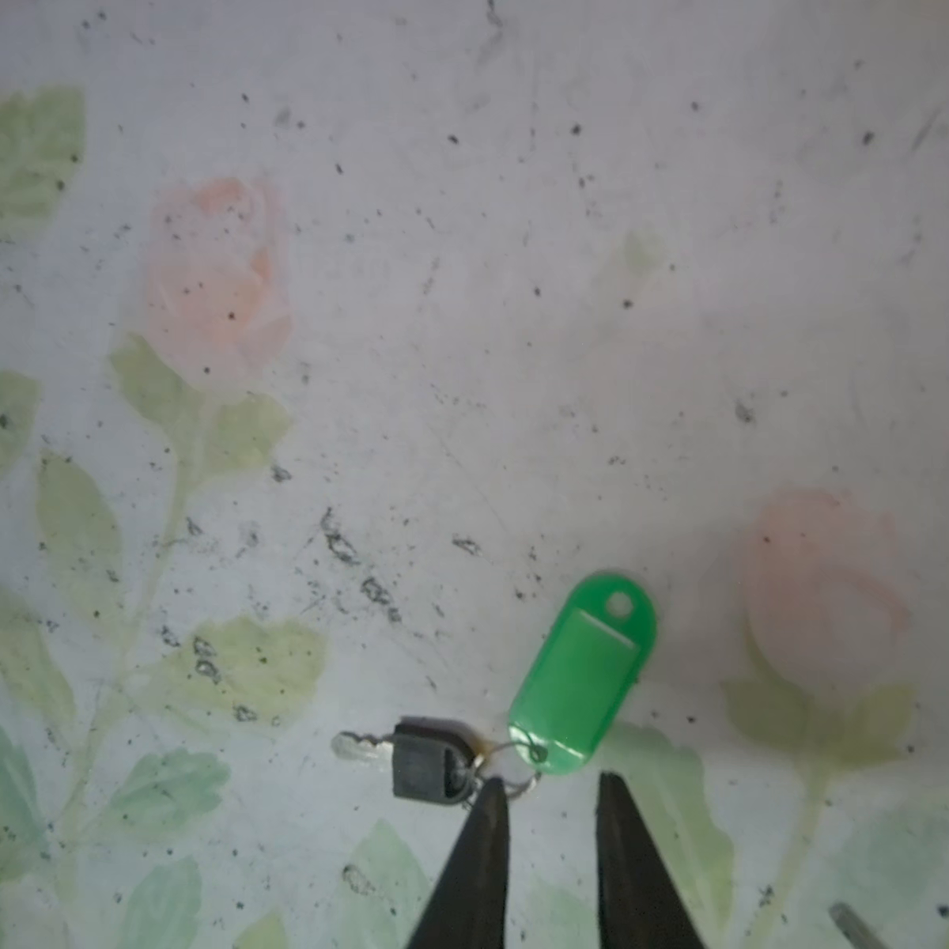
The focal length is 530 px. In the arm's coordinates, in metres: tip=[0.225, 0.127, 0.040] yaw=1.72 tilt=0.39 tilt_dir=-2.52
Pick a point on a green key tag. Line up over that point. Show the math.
Green key tag: pixel (600, 640)
Going straight down, the gripper lands at: (580, 710)
Offset right in the image ≈ 0.005 m
Offset up in the image ≈ 0.016 m
Image right, in the arm's axes = (cos(yaw), sin(yaw)) = (cos(1.72), sin(1.72)) = (-0.149, 0.989)
Image up, in the arm's axes = (-sin(yaw), cos(yaw)) = (-0.989, -0.149)
Move = offset right · image right + offset up · image up = 0.005 · (-0.149, 0.989) + 0.016 · (-0.989, -0.149) = (-0.017, 0.003) m
New position = tip + move = (0.225, 0.127) + (-0.017, 0.003) = (0.208, 0.130) m
Distance to move = √((-0.017)² + 0.003²) = 0.017 m
Lined up before the move (within 0.02 m)? 0.017 < 0.02, so yes
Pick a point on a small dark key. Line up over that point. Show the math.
Small dark key: pixel (432, 753)
Going straight down, the gripper lands at: (580, 710)
Offset right in the image ≈ -0.036 m
Offset up in the image ≈ -0.013 m
Image right, in the arm's axes = (cos(yaw), sin(yaw)) = (cos(1.72), sin(1.72)) = (-0.149, 0.989)
Image up, in the arm's axes = (-sin(yaw), cos(yaw)) = (-0.989, -0.149)
Move = offset right · image right + offset up · image up = -0.036 · (-0.149, 0.989) + (-0.013) · (-0.989, -0.149) = (0.018, -0.034) m
New position = tip + move = (0.225, 0.127) + (0.018, -0.034) = (0.243, 0.093) m
Distance to move = √(0.018² + (-0.034)²) = 0.038 m
Lined up before the move (within 0.02 m)? 0.038 ≥ 0.02, so no
